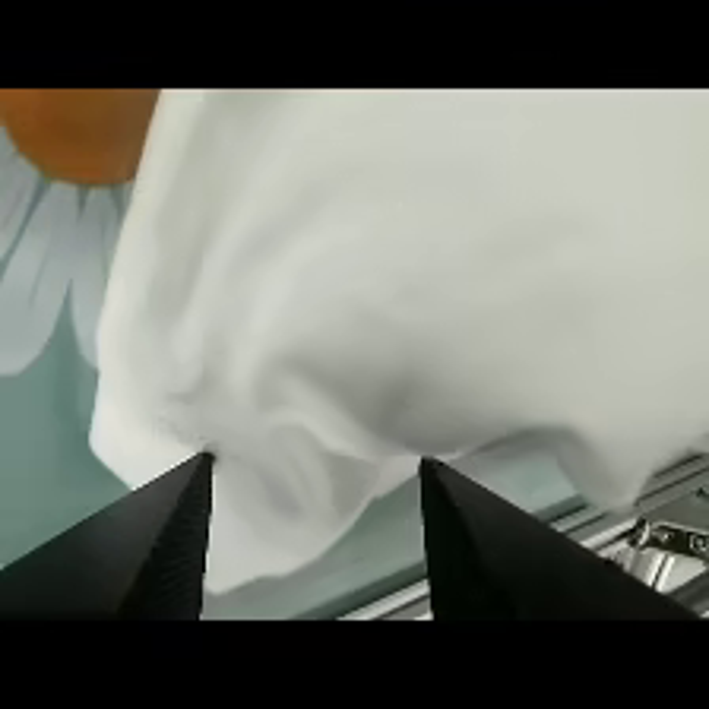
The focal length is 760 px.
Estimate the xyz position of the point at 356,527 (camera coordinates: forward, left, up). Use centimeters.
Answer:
(27.1, -0.9, -5.7)

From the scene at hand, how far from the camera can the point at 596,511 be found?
0.35m

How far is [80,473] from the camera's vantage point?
0.20 m

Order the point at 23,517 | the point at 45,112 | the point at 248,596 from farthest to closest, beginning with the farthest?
the point at 248,596, the point at 23,517, the point at 45,112

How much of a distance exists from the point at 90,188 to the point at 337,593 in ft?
0.60

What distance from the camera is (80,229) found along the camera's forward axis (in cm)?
16.7

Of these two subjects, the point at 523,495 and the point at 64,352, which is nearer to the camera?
the point at 64,352

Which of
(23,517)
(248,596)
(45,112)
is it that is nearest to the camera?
(45,112)

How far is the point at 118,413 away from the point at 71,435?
1.3 cm

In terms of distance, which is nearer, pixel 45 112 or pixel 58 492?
pixel 45 112

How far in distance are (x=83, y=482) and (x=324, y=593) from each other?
0.12 metres

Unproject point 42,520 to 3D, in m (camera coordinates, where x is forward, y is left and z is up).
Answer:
(0.201, 0.076, -0.041)

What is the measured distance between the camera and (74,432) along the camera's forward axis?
0.19 m

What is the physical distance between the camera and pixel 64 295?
0.567ft

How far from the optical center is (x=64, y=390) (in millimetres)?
184

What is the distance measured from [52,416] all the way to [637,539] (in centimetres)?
31.9

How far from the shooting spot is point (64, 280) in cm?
17.1

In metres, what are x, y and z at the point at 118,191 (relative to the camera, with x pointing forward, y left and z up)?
(0.168, 0.047, 0.039)

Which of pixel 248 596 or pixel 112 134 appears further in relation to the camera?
pixel 248 596

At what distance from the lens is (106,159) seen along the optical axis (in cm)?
16.3

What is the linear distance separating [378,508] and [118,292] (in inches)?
5.29

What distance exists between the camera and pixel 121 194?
0.17 meters

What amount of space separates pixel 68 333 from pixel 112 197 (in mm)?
34
